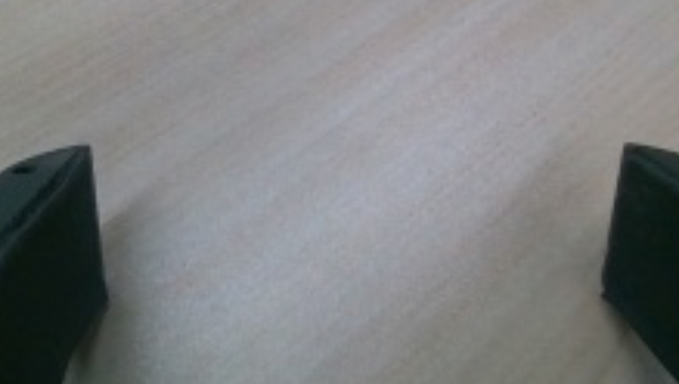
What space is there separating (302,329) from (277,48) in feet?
0.169

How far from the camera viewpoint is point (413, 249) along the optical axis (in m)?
0.110

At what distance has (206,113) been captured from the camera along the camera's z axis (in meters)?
0.117

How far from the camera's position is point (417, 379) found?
0.336 ft

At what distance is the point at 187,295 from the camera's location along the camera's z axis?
10.4cm

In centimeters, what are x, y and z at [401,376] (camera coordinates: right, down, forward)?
(0.9, 2.7, 10.2)

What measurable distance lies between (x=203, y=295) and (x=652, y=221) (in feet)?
0.209

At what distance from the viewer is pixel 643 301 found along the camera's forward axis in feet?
0.292

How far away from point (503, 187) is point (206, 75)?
0.182 feet

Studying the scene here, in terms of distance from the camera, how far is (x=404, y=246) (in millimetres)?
110

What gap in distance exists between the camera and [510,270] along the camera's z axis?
0.110 m

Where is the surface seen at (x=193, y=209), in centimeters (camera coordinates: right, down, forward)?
(-2.4, 0.3, 11.0)

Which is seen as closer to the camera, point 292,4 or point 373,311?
point 373,311

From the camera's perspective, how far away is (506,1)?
131 millimetres

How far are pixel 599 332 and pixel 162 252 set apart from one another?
0.069 m

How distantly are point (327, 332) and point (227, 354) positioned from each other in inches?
0.60

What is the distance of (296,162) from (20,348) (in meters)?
0.057

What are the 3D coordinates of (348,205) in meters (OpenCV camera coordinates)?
(0.001, 0.002, 0.112)

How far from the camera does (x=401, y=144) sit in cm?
11.7
